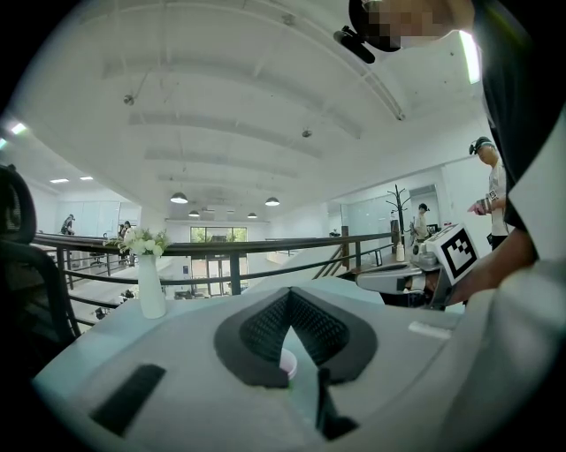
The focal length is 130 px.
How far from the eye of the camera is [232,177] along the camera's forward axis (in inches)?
189.69

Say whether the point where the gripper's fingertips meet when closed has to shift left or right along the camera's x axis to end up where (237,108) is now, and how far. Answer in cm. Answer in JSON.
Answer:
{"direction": "left", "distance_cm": 107.8}

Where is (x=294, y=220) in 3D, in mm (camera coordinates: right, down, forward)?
(255, -154, 5449)

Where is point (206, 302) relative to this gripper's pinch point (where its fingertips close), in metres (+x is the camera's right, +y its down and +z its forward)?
(-0.384, 0.311, 0.401)

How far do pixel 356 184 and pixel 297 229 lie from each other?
2.822 m

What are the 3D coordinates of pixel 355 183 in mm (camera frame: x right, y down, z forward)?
(1763, -1076, 3221)

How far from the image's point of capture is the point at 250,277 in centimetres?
87.8

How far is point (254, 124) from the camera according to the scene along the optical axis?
2.758 m

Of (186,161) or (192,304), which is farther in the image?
(186,161)

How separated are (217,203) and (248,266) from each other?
3.527 meters

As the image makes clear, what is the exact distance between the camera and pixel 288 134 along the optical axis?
125.04 inches

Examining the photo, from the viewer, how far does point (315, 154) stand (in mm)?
3972

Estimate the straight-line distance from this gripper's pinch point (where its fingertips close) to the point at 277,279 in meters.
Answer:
2.546

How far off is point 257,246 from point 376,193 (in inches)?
185.84

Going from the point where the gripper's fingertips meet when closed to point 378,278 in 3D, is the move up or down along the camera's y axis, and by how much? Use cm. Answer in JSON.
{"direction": "down", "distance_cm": 2.7}

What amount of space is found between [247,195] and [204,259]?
420.3 cm

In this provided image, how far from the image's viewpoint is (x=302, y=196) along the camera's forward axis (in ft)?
16.566

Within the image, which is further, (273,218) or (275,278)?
(273,218)

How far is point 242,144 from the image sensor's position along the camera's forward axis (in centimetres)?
338.0

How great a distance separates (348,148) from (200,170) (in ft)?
15.905

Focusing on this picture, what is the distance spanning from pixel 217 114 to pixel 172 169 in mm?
2735

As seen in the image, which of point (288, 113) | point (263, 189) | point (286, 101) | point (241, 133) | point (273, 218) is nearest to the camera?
point (286, 101)

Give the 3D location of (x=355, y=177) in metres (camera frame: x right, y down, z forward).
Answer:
(1.784, -1.237, 3.186)

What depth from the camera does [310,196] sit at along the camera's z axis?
15.282ft

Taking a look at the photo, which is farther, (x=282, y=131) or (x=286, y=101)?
(x=282, y=131)

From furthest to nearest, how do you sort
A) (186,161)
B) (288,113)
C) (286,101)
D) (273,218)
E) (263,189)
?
(273,218) > (263,189) > (186,161) > (288,113) > (286,101)

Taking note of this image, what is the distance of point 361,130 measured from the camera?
278.4 cm
